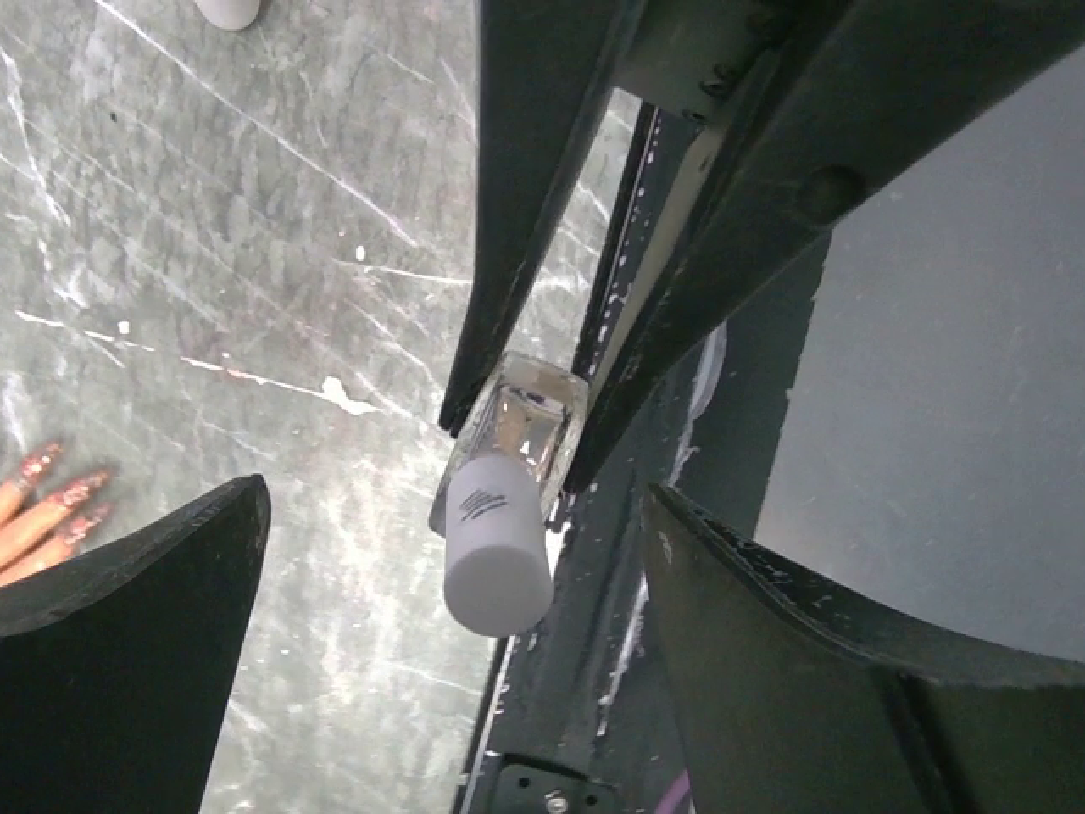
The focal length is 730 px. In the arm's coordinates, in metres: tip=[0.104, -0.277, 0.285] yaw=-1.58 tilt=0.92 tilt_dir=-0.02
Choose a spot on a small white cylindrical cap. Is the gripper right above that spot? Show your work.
Small white cylindrical cap: pixel (499, 572)
Going straight down, the gripper lands at: (454, 497)
Offset right in the picture: about 0.007 m
Offset up in the picture: about -0.007 m
Picture right, in the arm's axes = (cos(yaw), sin(yaw)) = (cos(-1.58), sin(-1.58)) = (-0.009, -1.000)
Picture up, in the arm's axes = (-sin(yaw), cos(yaw)) = (1.000, -0.009)
Move = offset right * picture right + offset up * picture up = 0.007 * (-0.009, -1.000) + (-0.007) * (1.000, -0.009) = (-0.007, -0.007) m
Target = tip + move = (0.104, -0.277) + (-0.007, -0.007) = (0.097, -0.284) m
Distance to move = sqrt((-0.007)^2 + (-0.007)^2) = 0.010 m
Lined up (within 0.02 m)? 0.010 < 0.02, so yes
